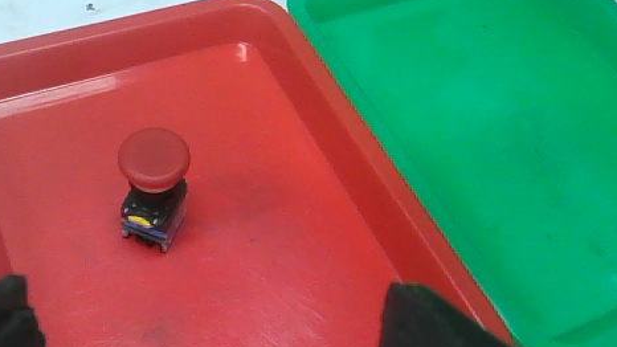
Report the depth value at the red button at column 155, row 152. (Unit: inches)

Its depth is about 13 in.

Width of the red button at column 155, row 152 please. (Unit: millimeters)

I'd put it at 37 mm.

